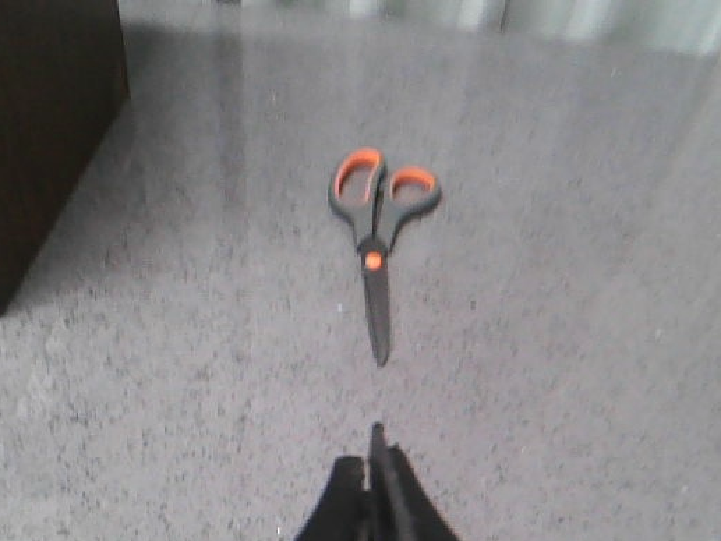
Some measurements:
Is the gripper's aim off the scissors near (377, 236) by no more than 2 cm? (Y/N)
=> N.
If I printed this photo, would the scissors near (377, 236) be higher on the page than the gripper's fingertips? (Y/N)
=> Y.
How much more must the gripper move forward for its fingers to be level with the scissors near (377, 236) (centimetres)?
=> 34.2 cm.
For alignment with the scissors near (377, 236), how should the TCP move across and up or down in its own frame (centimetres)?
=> Right by 0.5 cm; down by 3.6 cm.
